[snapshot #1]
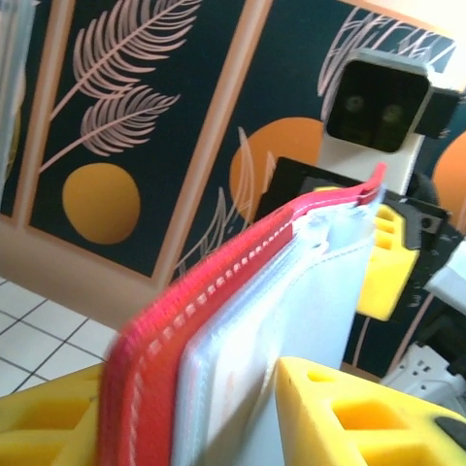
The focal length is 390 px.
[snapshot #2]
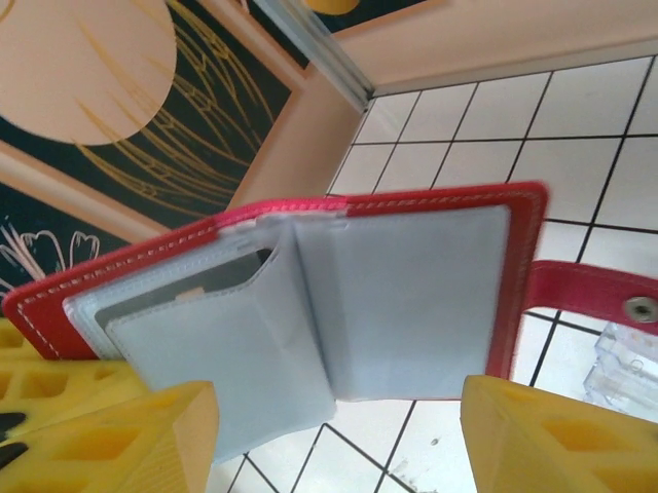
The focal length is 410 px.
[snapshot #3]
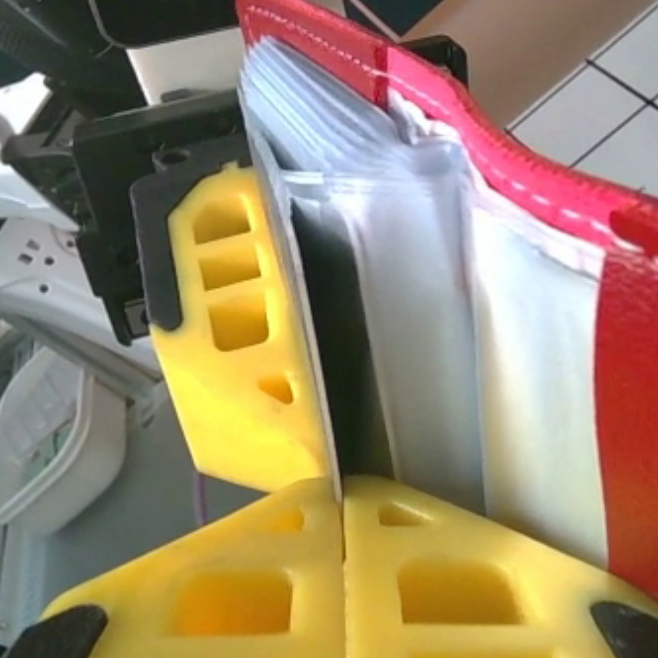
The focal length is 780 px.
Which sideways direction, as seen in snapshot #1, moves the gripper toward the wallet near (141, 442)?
left
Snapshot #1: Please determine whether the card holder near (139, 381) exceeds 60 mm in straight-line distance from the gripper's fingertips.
No.
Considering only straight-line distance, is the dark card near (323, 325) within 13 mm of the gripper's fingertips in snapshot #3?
No.
